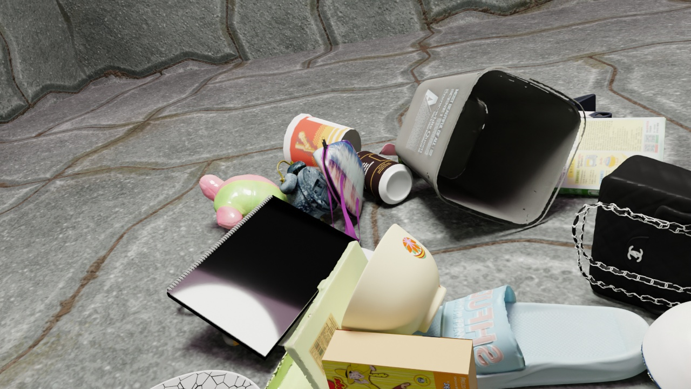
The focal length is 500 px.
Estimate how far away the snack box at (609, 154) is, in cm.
77.2
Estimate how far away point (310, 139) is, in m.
0.970
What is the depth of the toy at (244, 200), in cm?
89.3
